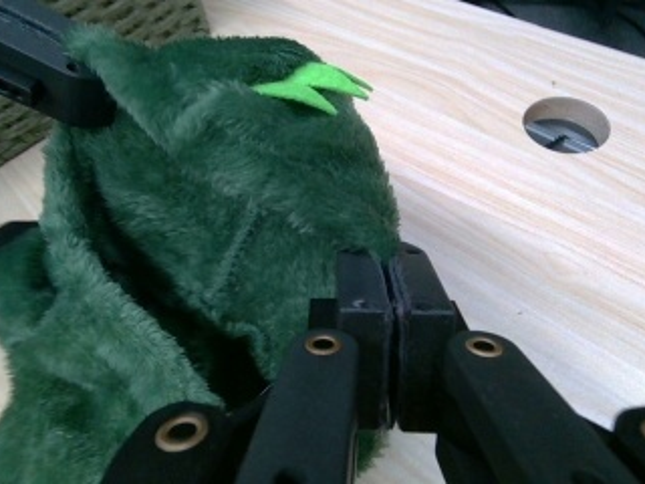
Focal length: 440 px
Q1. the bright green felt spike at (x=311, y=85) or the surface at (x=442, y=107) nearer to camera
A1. the bright green felt spike at (x=311, y=85)

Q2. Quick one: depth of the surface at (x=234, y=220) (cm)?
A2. 11.6 cm

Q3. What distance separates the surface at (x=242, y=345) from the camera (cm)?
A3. 13.4 cm

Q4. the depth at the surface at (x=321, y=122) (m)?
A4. 0.097 m

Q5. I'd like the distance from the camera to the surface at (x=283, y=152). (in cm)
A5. 9.5 cm

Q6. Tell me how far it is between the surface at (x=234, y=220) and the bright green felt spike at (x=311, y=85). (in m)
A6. 0.040 m

